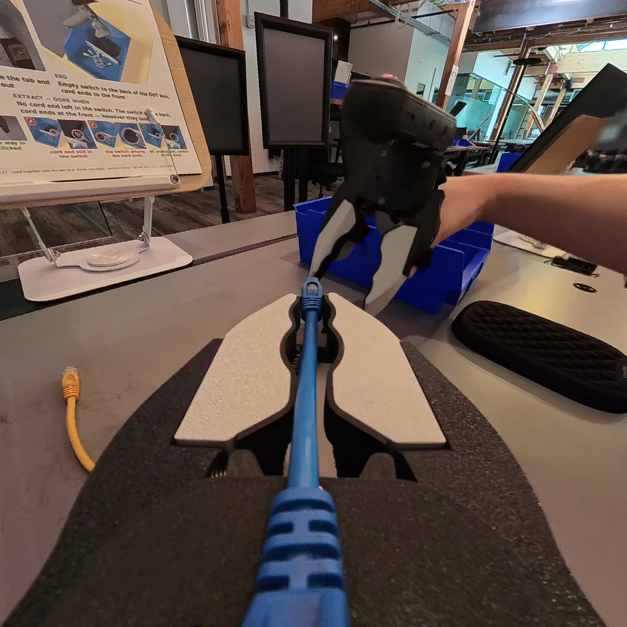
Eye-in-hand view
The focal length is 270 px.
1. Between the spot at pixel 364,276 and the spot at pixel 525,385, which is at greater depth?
the spot at pixel 364,276
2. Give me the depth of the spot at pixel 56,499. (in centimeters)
18.1 centimeters
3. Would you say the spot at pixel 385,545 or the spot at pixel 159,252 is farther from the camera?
the spot at pixel 159,252
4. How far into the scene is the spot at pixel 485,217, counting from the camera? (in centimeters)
28.1 centimeters
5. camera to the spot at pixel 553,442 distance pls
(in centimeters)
23.8 centimeters
